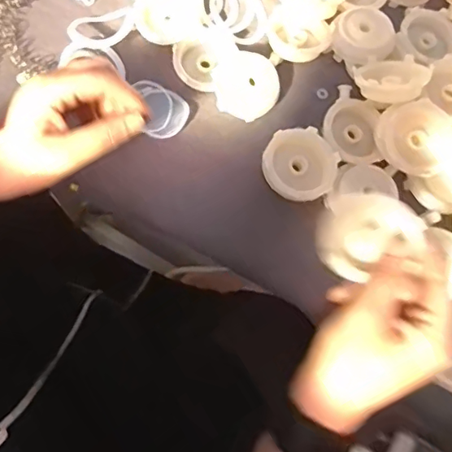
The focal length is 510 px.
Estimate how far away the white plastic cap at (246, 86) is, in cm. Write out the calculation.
Opposite edges: (246, 51), (246, 122)
Real size ≈ 5.8 cm
Apparent size = 122 − 51 = 71 px
Distance from the camera = focal length × real size / apparent size = 510 × 5.8 / 71 = 41.7 cm
